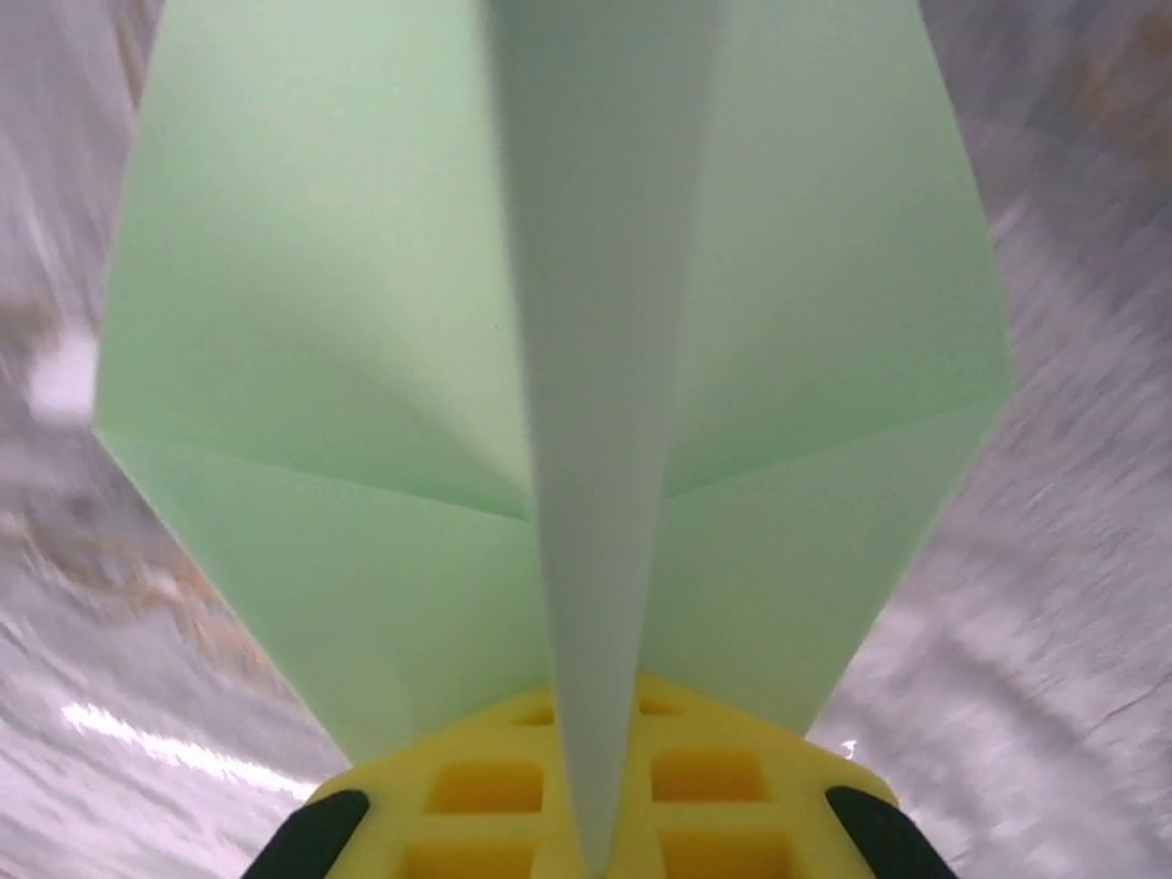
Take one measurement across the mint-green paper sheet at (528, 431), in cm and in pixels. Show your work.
True size: about 13.6 cm
Endpoints: (97, 431), (984, 431)
Size in the image = 984 - 97 = 887 px
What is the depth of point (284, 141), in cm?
10.0
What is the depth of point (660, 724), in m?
0.075
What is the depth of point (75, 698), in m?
0.138
